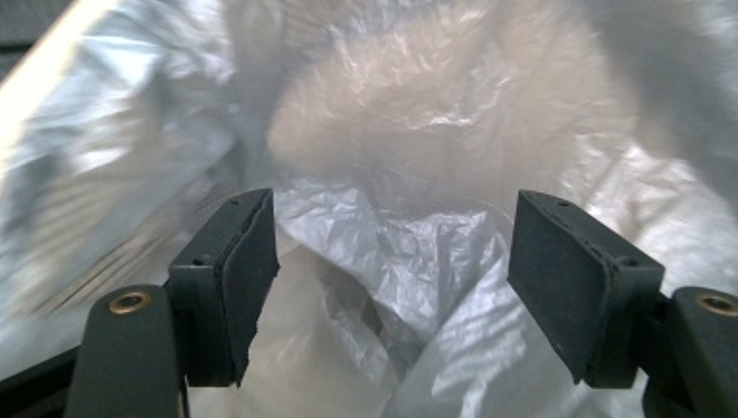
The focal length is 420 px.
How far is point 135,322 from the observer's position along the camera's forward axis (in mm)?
63

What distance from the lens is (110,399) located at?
0.164 ft

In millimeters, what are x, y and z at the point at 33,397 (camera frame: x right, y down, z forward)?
(-50, 28, 61)

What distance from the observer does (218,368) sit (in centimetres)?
7.4

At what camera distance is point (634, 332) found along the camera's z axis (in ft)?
0.239

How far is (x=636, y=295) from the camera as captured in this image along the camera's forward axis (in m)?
0.071

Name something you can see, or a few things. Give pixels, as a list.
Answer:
- grey bag [415,114]

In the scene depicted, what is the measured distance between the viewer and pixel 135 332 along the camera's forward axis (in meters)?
0.061

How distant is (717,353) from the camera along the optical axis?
0.057m

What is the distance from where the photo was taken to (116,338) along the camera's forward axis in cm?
6.0

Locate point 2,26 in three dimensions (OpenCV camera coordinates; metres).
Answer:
(-1.041, -0.521, 1.149)
